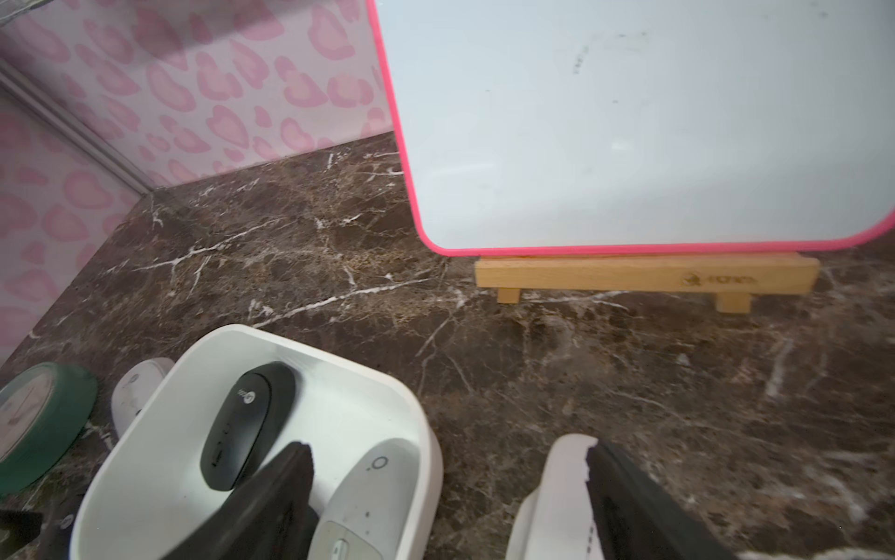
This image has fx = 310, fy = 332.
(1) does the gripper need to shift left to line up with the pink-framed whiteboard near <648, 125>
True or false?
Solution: False.
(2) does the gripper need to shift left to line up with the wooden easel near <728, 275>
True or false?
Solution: False.
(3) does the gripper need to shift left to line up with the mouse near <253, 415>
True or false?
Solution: True.
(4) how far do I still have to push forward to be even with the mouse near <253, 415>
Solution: Approx. 12.3 centimeters.
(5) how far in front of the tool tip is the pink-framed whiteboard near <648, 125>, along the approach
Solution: Approx. 13.3 centimeters.
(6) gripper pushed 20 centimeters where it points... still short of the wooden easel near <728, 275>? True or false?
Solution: False.
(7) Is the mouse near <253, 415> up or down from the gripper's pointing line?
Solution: Down.
